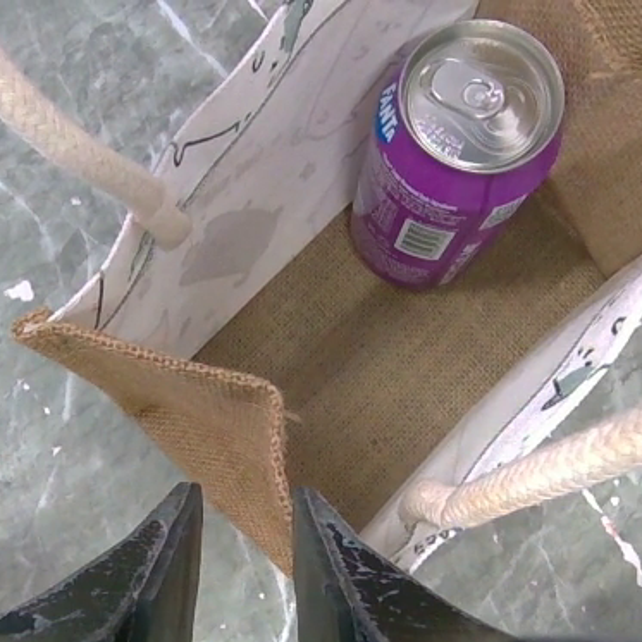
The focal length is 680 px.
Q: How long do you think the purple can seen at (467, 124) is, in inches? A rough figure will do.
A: Maybe 4 inches.
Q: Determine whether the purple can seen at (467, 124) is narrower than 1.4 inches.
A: no
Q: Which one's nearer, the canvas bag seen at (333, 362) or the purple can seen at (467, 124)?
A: The purple can.
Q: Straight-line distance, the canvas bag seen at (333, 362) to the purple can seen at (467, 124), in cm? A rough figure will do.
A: Around 13 centimeters.
